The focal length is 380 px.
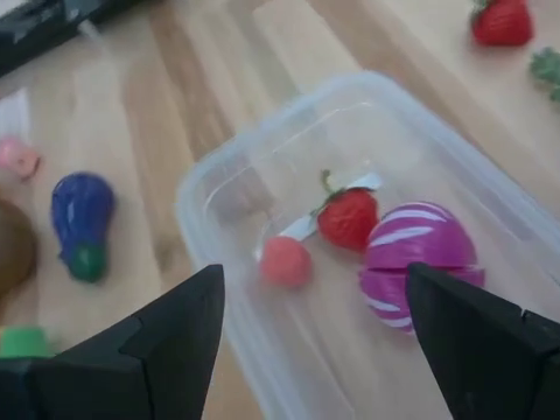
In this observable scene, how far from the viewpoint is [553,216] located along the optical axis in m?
0.183

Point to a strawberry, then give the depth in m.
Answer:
[349,218], 0.179 m

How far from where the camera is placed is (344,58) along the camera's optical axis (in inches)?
10.58

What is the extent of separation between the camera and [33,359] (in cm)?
3.6

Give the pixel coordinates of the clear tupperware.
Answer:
[343,309]

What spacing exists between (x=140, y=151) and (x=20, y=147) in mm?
104

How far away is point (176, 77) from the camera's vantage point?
1.025 ft

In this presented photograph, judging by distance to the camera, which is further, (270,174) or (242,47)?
(242,47)

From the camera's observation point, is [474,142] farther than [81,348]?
Yes

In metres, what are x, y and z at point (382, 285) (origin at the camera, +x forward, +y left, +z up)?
(0.148, -0.040, -0.029)

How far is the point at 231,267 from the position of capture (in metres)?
0.220

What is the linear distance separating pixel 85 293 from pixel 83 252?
0.097 ft

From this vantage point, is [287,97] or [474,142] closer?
[474,142]

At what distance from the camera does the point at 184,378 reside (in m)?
0.074

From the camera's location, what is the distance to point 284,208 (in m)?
0.227

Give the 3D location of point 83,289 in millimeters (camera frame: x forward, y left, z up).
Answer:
(243, 126, -51)

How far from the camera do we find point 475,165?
15.1cm

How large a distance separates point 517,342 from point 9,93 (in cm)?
45.9

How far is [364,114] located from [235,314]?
0.419 feet
